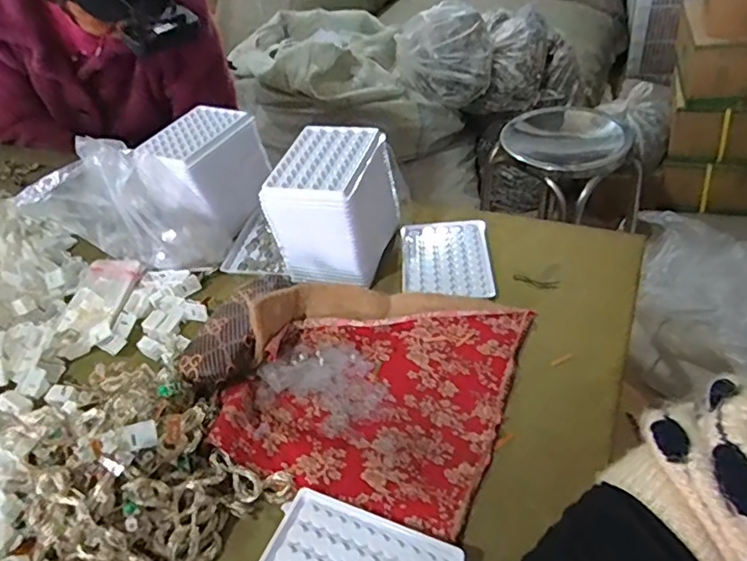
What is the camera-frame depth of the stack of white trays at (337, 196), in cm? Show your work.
Opposite edges: (329, 126), (329, 283)
True span across the view: about 17.0 cm
Apparent span = 283 - 126 = 157 px
Focal length: about 570 px
Distance = focal length * true span / apparent span = 570 * 17.0 / 157 = 61.7 cm
